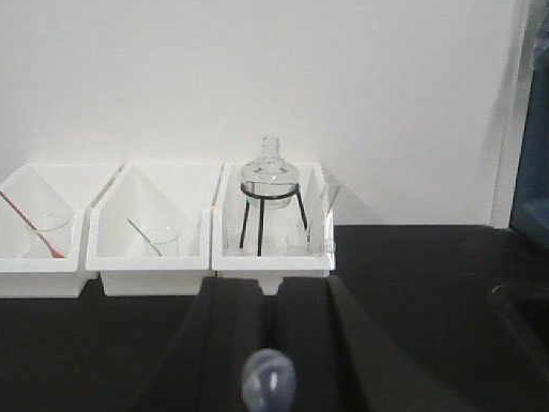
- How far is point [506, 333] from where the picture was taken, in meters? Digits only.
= 0.634
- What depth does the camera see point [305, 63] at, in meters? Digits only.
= 0.779
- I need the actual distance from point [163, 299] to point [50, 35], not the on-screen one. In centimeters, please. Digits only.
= 41.3
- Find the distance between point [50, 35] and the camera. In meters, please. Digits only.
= 0.755
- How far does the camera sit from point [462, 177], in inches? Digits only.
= 33.9
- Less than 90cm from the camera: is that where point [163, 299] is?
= Yes.
